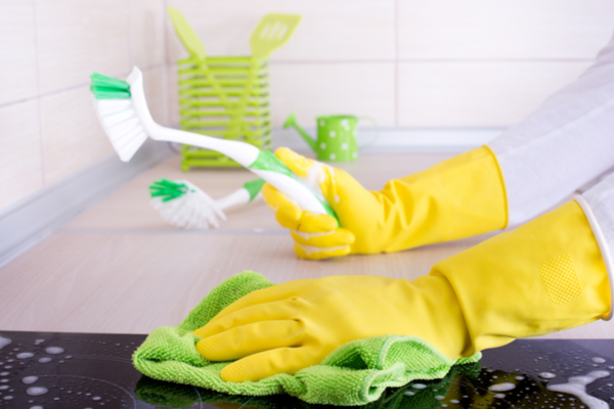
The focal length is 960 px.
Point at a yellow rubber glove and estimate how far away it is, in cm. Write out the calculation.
Pixel: (425, 306)
Edge pixels: (198, 349), (603, 266)
Apparent span = sqrt((603 - 198)^2 + (349 - 266)^2) = 413 px
Physical span ≈ 28.7 cm
Depth = focal length * physical span / apparent span = 960 * 28.7 / 413 = 66.7 cm
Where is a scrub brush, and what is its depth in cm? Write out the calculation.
Pixel: (141, 124)
Edge pixels: (90, 87), (336, 216)
Apparent span = sqrt((336 - 90)^2 + (216 - 87)^2) = 278 px
Physical span ≈ 23.2 cm
Depth = focal length * physical span / apparent span = 960 * 23.2 / 278 = 80.1 cm
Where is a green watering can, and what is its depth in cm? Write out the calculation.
Pixel: (334, 136)
Edge pixels: (283, 127), (373, 142)
Apparent span = sqrt((373 - 283)^2 + (142 - 127)^2) = 91 px
Physical span ≈ 13.8 cm
Depth = focal length * physical span / apparent span = 960 * 13.8 / 91 = 145.6 cm
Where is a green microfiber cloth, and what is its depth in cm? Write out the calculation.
Pixel: (307, 384)
Edge pixels: (141, 345), (476, 360)
Apparent span = sqrt((476 - 141)^2 + (360 - 345)^2) = 335 px
Physical span ≈ 22.6 cm
Depth = focal length * physical span / apparent span = 960 * 22.6 / 335 = 64.8 cm
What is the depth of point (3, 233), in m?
0.93
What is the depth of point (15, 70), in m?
0.97
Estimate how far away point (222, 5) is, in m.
1.56
